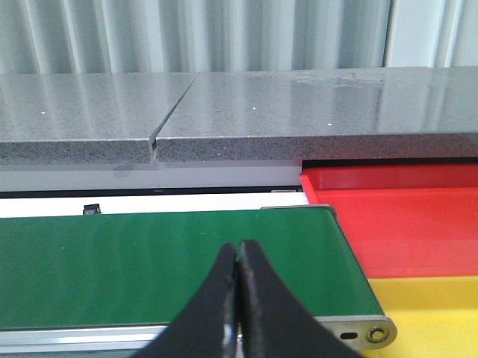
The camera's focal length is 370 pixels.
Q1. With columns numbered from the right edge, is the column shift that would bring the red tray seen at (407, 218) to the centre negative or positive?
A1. positive

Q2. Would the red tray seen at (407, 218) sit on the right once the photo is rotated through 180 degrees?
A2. no

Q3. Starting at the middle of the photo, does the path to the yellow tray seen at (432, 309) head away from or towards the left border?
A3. away from

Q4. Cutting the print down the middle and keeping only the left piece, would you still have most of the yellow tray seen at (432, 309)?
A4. no

